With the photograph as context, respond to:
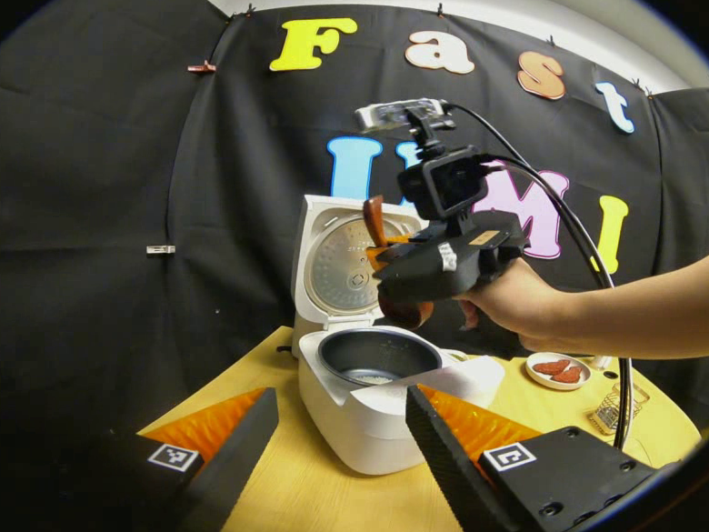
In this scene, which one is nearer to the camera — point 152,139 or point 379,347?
point 379,347

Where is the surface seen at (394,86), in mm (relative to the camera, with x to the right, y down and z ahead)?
(138, -650, 764)

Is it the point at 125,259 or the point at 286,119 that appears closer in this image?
the point at 125,259

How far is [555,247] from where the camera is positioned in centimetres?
77.0

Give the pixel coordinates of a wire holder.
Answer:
(614,407)

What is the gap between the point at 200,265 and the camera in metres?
0.870

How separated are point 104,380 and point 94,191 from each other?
24.37 inches

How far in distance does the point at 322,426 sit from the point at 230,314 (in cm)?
66.4

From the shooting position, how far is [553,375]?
58.3 cm

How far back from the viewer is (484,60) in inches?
27.63

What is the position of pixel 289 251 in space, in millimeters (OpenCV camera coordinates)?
(-201, -51, 880)

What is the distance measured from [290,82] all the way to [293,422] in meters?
1.078

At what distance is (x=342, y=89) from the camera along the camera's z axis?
77.7 cm

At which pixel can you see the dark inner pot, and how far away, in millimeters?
[376, 356], 554 millimeters

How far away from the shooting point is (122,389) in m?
0.618

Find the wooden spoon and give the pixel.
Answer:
[374, 221]

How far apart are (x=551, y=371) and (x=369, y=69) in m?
1.171

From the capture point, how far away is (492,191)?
78.1 cm

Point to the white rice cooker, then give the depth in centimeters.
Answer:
(366,421), 27.5 centimeters

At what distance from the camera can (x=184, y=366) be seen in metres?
0.886

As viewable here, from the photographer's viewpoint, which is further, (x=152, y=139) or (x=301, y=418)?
(x=152, y=139)
